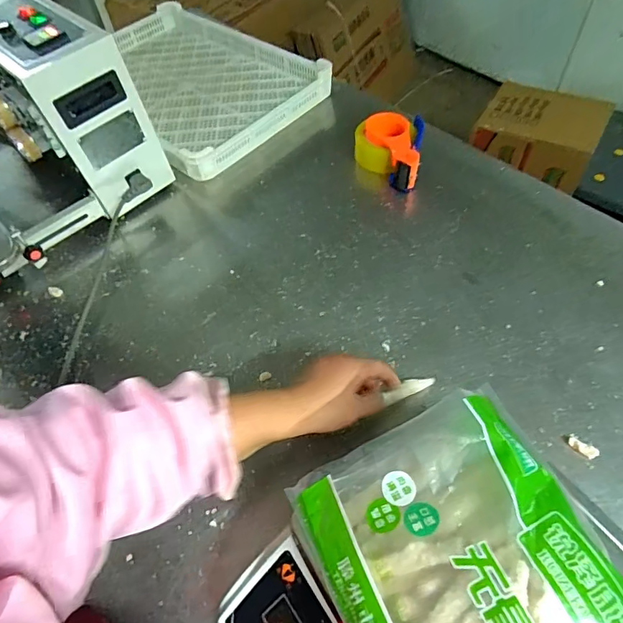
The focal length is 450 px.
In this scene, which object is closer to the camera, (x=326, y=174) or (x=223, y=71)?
(x=326, y=174)

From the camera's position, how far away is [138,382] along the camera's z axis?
0.399m

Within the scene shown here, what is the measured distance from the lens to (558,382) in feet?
1.903

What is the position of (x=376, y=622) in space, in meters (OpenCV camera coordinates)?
(0.045, 0.215, 0.309)

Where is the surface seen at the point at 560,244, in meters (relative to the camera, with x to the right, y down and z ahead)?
(0.398, -0.107, 0.713)

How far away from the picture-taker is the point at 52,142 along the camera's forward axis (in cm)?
66.4

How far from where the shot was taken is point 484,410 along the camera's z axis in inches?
14.44

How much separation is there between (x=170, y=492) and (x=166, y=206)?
2.016ft

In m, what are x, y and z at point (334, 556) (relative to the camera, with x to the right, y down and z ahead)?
(0.018, 0.189, 0.344)

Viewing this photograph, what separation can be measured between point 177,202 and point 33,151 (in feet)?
0.787

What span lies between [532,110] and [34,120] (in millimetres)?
1528

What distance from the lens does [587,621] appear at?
11.27 inches

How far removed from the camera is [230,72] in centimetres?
106.3

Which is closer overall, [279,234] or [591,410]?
[591,410]

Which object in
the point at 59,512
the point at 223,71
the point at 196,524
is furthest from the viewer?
the point at 223,71

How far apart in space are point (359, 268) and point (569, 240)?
343mm

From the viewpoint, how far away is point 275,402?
45.5 cm

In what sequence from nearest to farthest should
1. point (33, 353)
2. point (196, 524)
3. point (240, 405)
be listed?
1. point (240, 405)
2. point (196, 524)
3. point (33, 353)

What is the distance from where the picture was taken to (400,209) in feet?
2.561

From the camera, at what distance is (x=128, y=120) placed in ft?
2.380

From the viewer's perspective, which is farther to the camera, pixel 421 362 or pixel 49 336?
pixel 49 336

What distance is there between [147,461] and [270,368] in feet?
0.916

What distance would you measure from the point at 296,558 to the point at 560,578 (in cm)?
21.4
